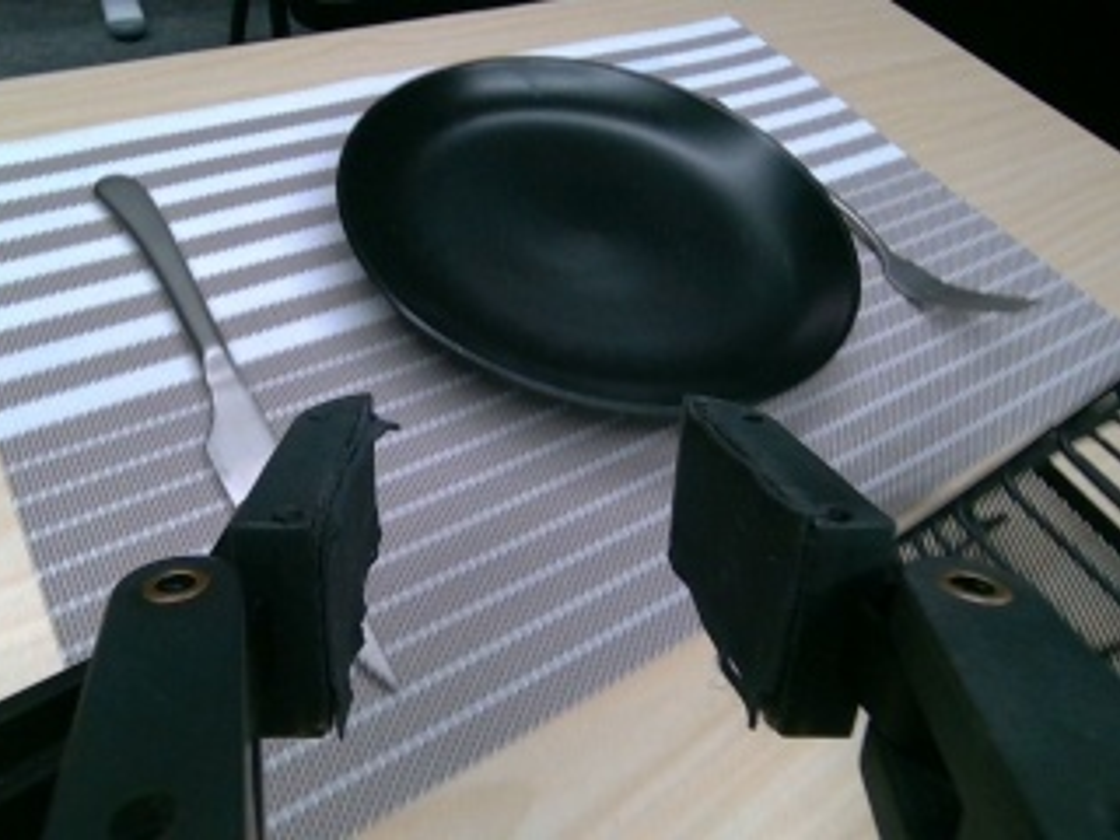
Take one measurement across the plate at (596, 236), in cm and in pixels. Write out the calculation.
Actual size ~ 20.7 cm
Edge pixels: (346, 151), (851, 319)
Size in pixels = sqrt((851 - 346)**2 + (319 - 151)**2) = 532 px
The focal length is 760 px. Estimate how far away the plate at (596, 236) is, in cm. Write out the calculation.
Depth = focal length * actual size / size in pixels = 760 * 20.7 / 532 = 29.6 cm
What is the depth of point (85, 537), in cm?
22.4
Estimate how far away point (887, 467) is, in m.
0.280
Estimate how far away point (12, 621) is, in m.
0.207
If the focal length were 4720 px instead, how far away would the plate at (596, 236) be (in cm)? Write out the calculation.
Depth = focal length * actual size / size in pixels = 4720 * 20.7 / 532 = 183.7 cm
